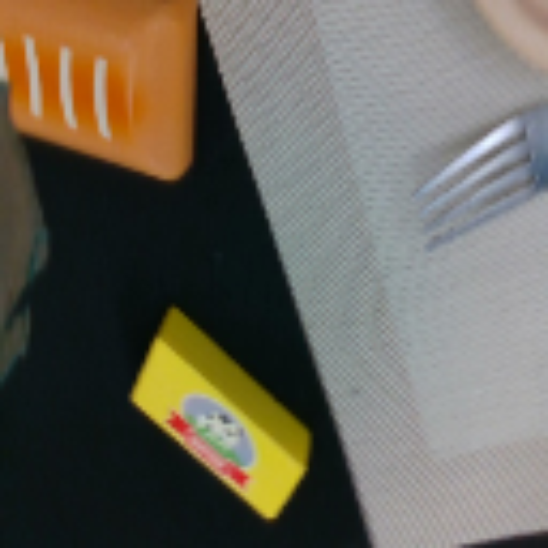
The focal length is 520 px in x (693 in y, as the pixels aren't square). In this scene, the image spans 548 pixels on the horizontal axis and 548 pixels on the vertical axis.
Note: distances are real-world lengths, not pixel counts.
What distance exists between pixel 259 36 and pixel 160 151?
0.169 feet

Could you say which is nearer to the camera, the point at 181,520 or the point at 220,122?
the point at 220,122

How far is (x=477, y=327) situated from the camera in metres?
0.245

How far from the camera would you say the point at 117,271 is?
0.812ft

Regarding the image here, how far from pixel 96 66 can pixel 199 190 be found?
0.056 m

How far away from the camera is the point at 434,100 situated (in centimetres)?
22.2

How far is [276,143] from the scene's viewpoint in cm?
22.2

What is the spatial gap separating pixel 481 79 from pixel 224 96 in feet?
0.348

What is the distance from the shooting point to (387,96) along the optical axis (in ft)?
0.715

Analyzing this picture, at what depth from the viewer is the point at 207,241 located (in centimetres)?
24.1

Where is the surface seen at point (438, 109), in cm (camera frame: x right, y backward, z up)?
(7.0, -22.4, 5.4)

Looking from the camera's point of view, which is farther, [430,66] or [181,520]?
[181,520]

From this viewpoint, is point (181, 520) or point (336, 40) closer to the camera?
point (336, 40)

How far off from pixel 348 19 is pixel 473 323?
11.9 centimetres

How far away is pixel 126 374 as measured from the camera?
27.9 centimetres

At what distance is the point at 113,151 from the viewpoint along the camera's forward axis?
0.683 ft

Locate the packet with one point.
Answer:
(220, 413)

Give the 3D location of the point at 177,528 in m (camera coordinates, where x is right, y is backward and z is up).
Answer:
(-0.061, -0.335, -0.119)

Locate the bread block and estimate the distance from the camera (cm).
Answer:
(96,87), 19.7 cm
